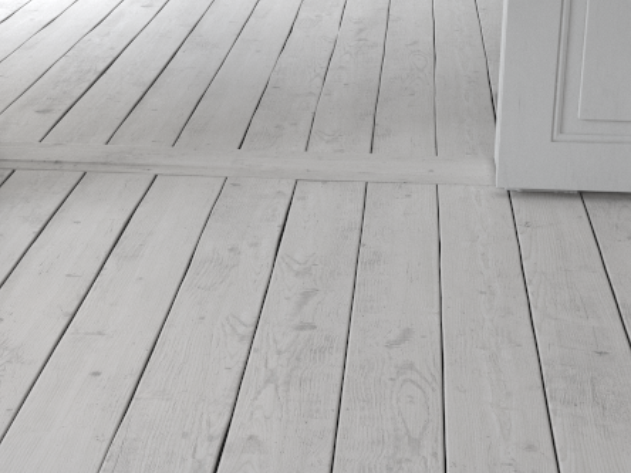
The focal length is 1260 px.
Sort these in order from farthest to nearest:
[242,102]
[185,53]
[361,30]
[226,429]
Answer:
[361,30]
[185,53]
[242,102]
[226,429]

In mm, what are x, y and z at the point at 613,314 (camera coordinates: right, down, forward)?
(575, 151, 2414)

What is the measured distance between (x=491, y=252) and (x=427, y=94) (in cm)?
119

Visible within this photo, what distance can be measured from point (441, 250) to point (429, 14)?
2.28m

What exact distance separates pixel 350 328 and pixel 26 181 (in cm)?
109

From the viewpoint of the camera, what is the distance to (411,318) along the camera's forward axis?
7.86ft

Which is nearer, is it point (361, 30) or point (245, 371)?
point (245, 371)

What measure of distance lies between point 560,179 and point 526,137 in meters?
0.14

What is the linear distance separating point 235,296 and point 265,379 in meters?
0.34

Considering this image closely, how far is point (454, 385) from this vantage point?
2.16 metres

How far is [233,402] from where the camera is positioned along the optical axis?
211cm

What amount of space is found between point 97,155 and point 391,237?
89 centimetres

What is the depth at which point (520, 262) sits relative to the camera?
106 inches

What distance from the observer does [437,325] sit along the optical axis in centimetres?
237

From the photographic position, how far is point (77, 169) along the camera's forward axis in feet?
10.3

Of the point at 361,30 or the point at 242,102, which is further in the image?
the point at 361,30

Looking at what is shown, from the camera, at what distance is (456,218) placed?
2.87 metres

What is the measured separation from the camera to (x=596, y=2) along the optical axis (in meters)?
2.79

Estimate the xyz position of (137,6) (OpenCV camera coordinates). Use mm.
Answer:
(-685, -887, 4865)

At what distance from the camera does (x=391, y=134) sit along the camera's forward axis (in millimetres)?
3435

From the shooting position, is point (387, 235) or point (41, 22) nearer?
point (387, 235)

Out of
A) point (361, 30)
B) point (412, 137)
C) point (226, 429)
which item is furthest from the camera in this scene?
point (361, 30)

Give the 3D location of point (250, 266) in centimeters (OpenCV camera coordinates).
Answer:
(-13, 6, 262)
